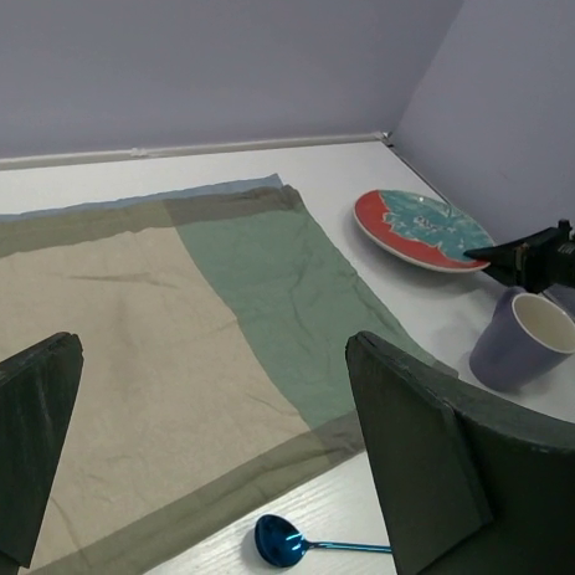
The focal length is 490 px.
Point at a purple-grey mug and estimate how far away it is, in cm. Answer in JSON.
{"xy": [532, 335], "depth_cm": 50.4}
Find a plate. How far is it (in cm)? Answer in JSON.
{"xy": [426, 232], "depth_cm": 74.0}
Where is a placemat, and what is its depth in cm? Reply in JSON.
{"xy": [211, 302], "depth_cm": 55.3}
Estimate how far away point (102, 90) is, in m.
0.654
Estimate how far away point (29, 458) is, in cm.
11.2
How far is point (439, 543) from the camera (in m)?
0.086
